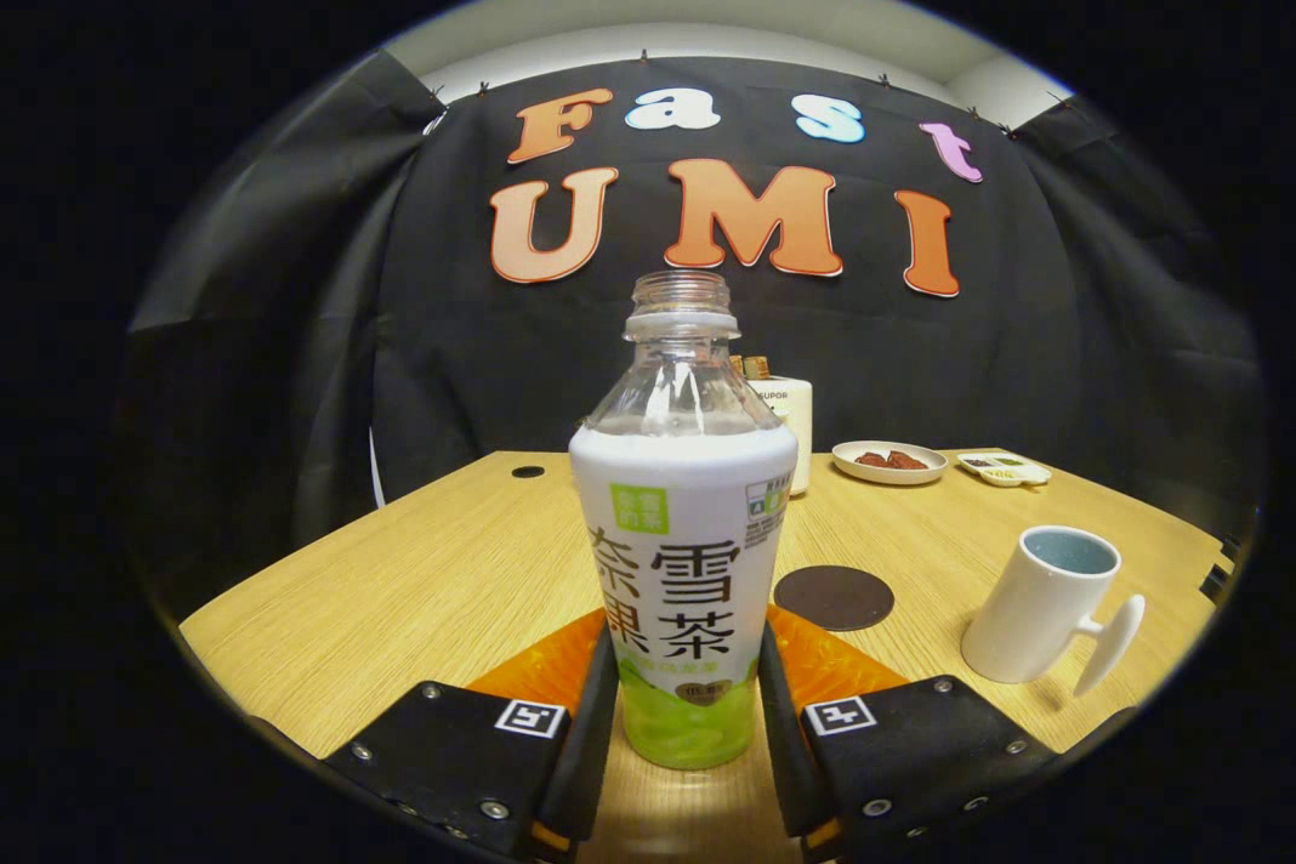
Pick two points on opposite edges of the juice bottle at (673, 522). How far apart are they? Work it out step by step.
Actual size ≈ 4.8 cm
Edges: (590, 539), (787, 499)
Apparent size = √((787 − 590)² + (539 − 499)²) = 201 px
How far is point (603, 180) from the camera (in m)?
0.624
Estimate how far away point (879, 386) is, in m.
0.715
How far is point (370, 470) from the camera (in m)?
0.663
